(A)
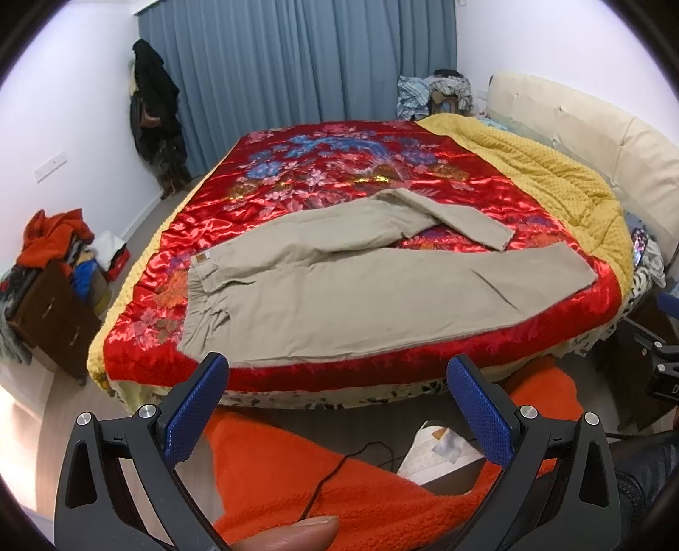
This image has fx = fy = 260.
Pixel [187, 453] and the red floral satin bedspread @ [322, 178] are 896 millimetres apart.
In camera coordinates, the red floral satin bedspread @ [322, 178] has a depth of 860 millimetres.
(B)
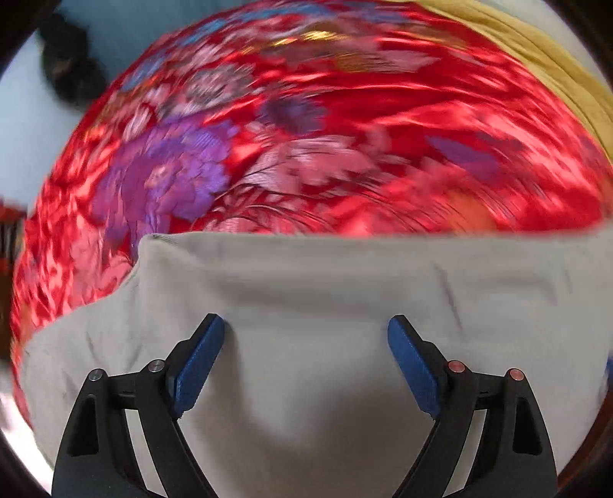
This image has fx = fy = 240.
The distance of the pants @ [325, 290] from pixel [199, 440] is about 112 millimetres.
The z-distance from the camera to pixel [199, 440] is 89 millimetres.
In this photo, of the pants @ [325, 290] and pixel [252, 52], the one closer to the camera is the pants @ [325, 290].
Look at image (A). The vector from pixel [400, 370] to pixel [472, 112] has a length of 2645 millimetres.
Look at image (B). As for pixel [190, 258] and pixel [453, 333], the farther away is pixel [190, 258].
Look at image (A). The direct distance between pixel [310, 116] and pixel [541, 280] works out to 2484 millimetres.
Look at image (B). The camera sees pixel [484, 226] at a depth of 120 millimetres.
